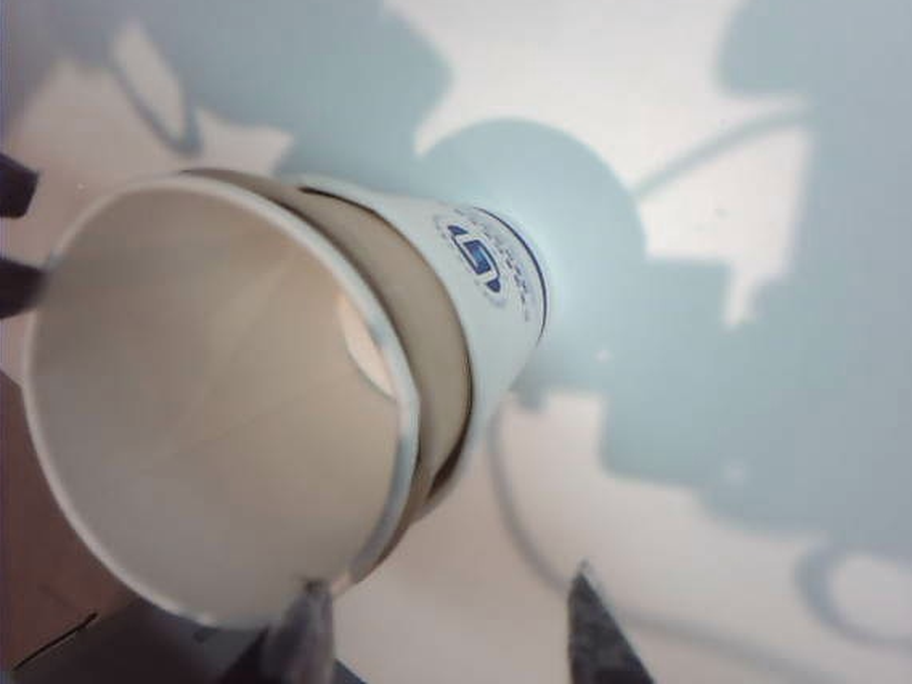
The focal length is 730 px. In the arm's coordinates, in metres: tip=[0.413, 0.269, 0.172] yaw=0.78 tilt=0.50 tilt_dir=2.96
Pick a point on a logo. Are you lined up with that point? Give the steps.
Logo: pixel (484, 257)
Where the gripper would land: (622, 370)
Gap right in the image ≈ -0.020 m
Gap up in the image ≈ 0.037 m
Image right, in the arm's axes = (cos(yaw), sin(yaw)) = (cos(0.78), sin(0.78)) = (0.711, 0.703)
Image up, in the arm's axes = (-sin(yaw), cos(yaw)) = (-0.703, 0.711)
Move = gap right × image right + gap up × image up = -0.020 × (0.711, 0.703) + 0.037 × (-0.703, 0.711) = (-0.040, 0.012) m
Goal = tip + move = (0.413, 0.269) + (-0.040, 0.012) = (0.373, 0.281) m
Distance to move = √((-0.040)² + 0.012²) = 0.042 m
Lined up (within 0.02 m)? 0.042 ≥ 0.02, so no
